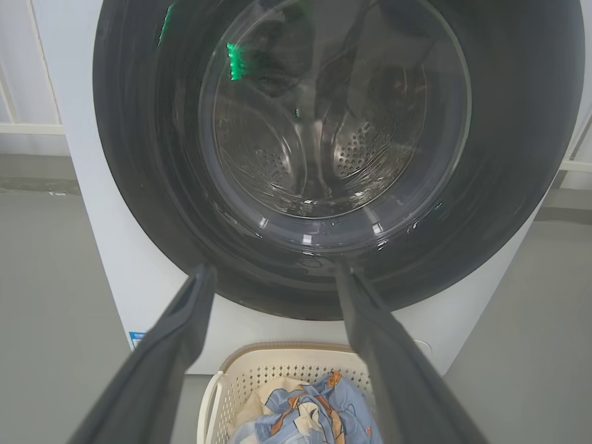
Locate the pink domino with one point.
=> The camera can't see the pink domino from here.
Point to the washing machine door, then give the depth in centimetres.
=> <337, 142>, 38cm
